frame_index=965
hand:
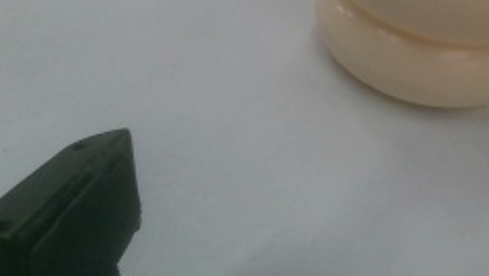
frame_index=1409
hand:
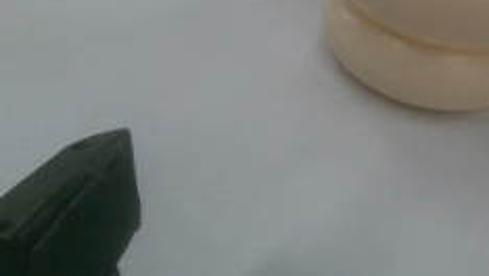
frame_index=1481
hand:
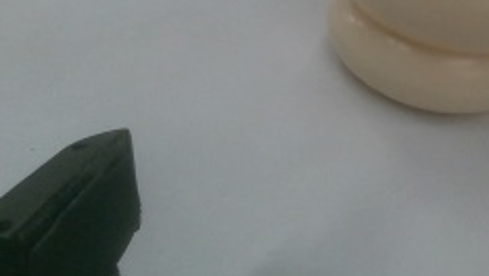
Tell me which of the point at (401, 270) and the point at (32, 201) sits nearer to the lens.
The point at (32, 201).
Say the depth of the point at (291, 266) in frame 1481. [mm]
148 millimetres.
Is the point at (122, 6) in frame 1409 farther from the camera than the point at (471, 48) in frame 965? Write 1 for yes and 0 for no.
1
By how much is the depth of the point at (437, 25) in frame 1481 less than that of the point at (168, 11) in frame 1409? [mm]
88 millimetres.
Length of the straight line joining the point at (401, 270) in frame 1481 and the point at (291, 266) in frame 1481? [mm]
36 millimetres.
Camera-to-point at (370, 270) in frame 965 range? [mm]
140 millimetres.
